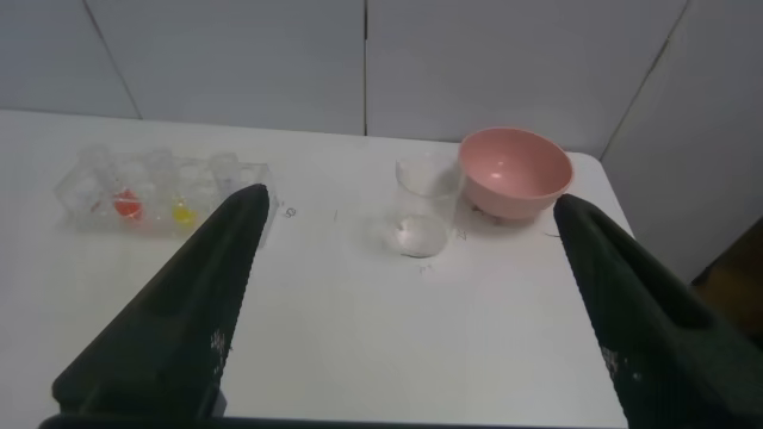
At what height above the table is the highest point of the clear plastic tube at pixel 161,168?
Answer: It reaches 12.0 cm.
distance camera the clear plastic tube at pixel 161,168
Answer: Approximately 42.7 cm.
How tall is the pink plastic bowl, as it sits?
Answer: I'd say 7.3 cm.
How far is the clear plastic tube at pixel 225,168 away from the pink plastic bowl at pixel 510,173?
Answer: 38.8 cm or so.
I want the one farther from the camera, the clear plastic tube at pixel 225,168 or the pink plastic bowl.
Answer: The pink plastic bowl, I'd say.
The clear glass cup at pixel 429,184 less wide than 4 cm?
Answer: Nope.
